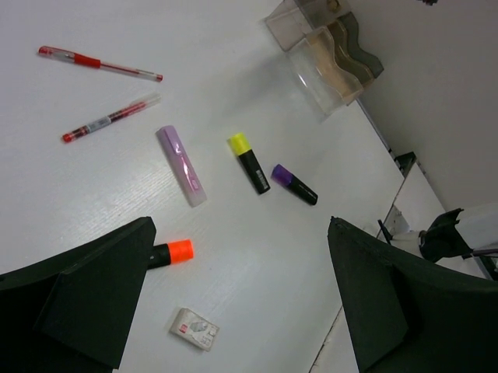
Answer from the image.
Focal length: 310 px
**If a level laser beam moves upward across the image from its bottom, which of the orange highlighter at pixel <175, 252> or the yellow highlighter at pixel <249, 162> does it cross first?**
the orange highlighter

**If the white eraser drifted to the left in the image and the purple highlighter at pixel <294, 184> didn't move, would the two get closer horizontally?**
no

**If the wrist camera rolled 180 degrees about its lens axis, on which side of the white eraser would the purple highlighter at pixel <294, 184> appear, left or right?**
left

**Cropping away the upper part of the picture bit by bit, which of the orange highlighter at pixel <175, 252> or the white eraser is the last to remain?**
the white eraser

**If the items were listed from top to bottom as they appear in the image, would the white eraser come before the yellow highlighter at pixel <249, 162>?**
no

